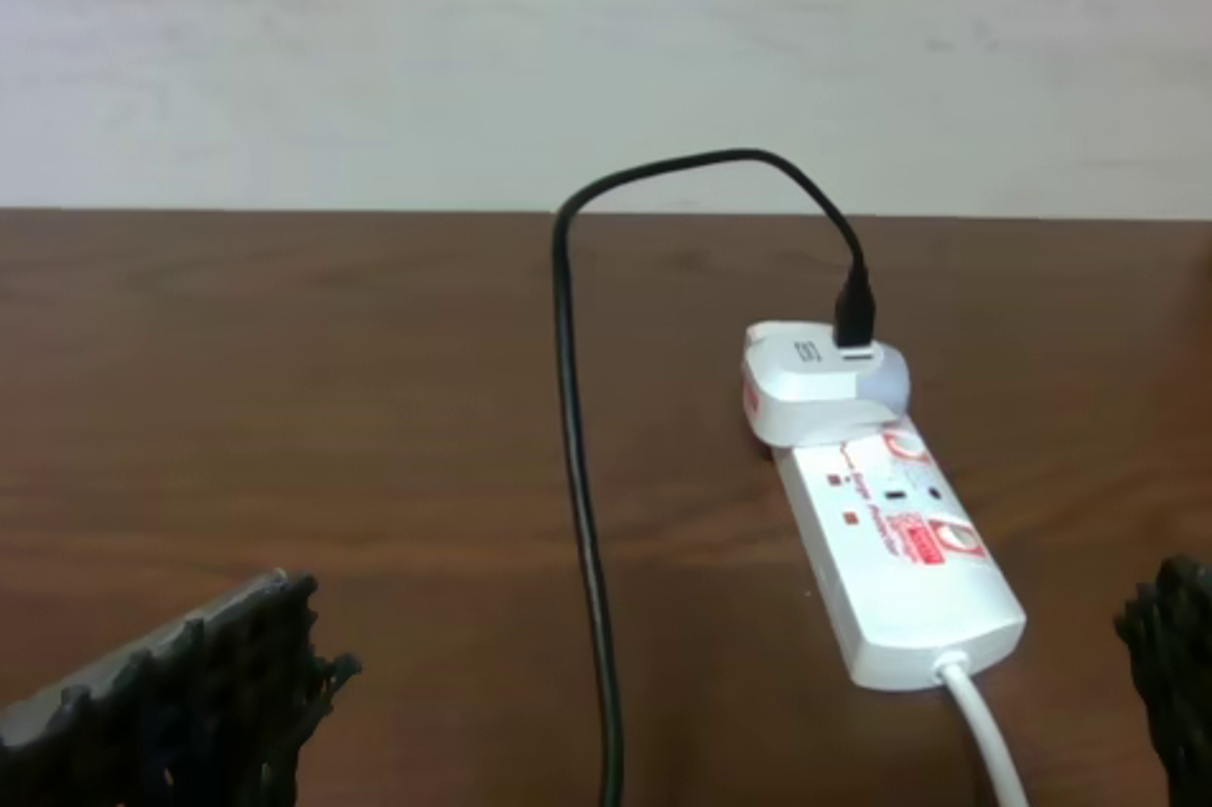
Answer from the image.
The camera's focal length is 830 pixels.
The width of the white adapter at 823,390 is 7.0cm.
